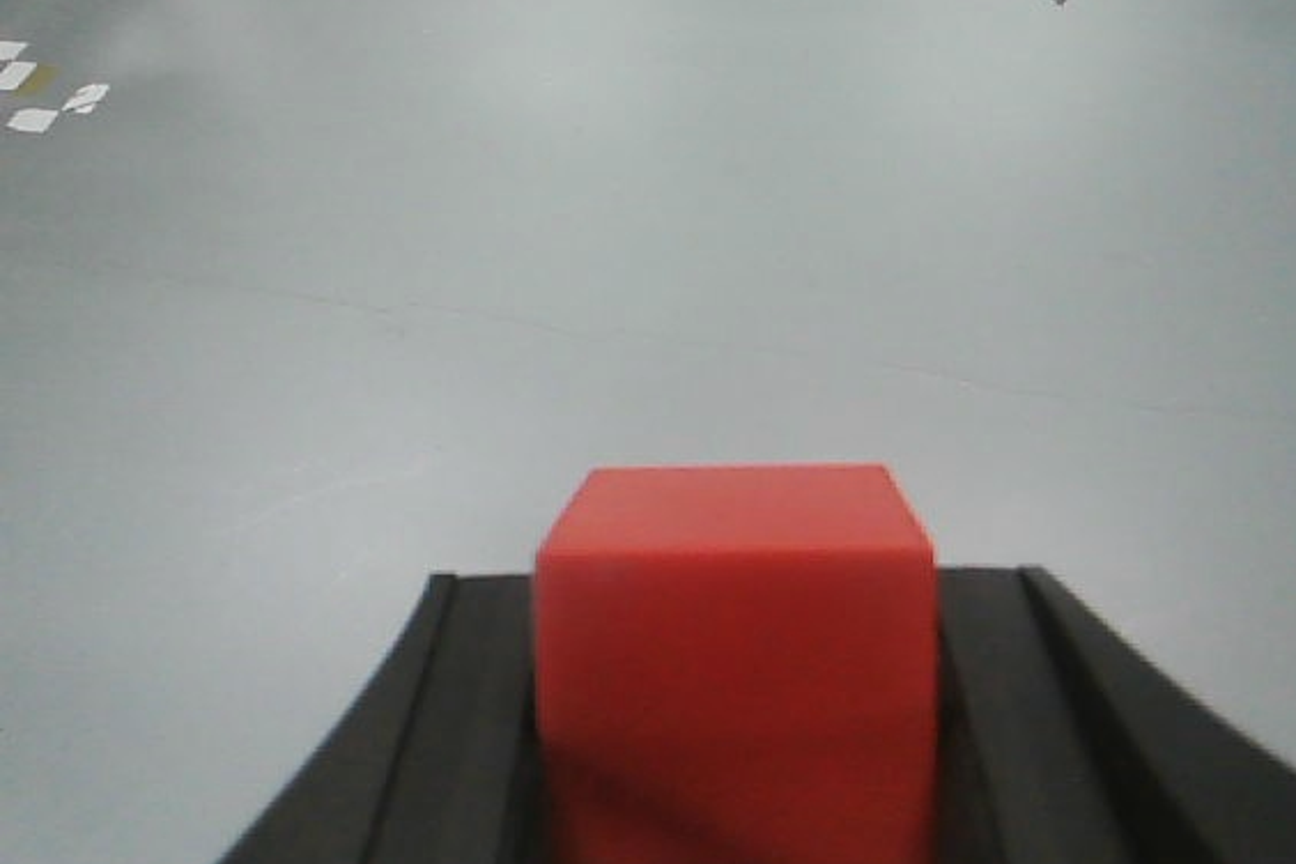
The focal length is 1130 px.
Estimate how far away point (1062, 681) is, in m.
0.090
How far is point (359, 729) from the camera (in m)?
0.084
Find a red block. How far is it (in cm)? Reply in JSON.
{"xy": [736, 697], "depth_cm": 8.8}
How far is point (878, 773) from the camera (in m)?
0.090
